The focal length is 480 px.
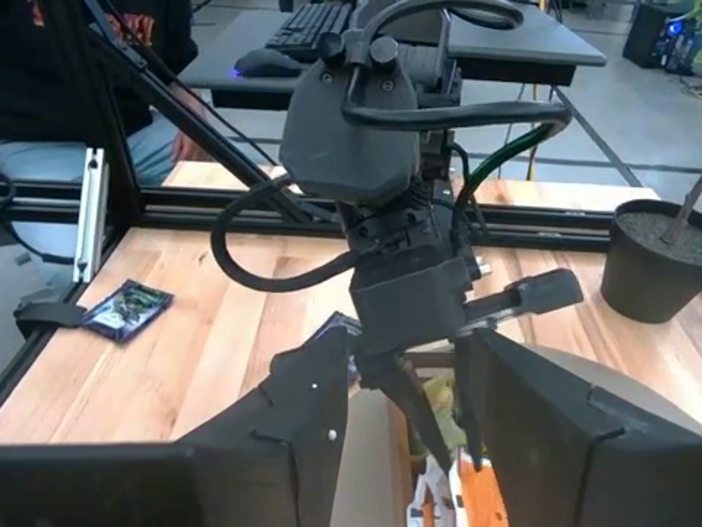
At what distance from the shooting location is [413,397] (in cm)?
26.5

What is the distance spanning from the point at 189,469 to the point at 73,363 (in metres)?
0.487

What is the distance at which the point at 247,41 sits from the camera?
102.9 centimetres

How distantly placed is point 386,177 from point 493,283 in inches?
15.15

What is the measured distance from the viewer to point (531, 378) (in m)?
0.077

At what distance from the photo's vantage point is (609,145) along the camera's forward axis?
9.618 ft

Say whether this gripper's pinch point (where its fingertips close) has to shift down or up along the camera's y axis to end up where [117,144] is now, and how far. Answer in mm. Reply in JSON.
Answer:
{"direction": "up", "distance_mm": 156}

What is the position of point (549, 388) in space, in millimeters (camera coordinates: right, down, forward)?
(31, 20, 73)

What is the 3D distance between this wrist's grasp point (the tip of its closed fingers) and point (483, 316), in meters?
0.163

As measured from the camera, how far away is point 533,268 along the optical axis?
57.6 cm

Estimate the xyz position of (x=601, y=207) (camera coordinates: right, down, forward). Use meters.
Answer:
(0.378, -0.085, 0.696)

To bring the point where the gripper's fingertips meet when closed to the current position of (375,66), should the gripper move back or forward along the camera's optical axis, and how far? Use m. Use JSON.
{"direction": "forward", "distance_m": 0.103}

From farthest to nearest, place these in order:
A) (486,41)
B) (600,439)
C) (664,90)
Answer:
(664,90), (486,41), (600,439)

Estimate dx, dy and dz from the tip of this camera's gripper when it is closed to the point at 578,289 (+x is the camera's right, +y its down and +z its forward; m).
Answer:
(0.108, -0.005, 0.142)

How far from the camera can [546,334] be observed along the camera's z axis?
491 millimetres

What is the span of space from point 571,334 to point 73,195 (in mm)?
649

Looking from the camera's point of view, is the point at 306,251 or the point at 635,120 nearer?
the point at 306,251

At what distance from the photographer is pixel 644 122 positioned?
3.254 metres

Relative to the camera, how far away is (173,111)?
52.3 cm

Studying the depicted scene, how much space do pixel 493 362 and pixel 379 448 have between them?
0.324m

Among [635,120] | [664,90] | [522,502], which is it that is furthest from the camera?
[664,90]

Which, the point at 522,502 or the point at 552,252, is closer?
the point at 522,502

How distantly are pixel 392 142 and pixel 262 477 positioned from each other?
0.179 meters

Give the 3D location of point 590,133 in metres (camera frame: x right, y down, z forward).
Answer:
(1.586, -0.857, 3.066)

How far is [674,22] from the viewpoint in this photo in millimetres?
3890

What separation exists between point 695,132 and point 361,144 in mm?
3862

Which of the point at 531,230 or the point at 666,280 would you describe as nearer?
the point at 666,280
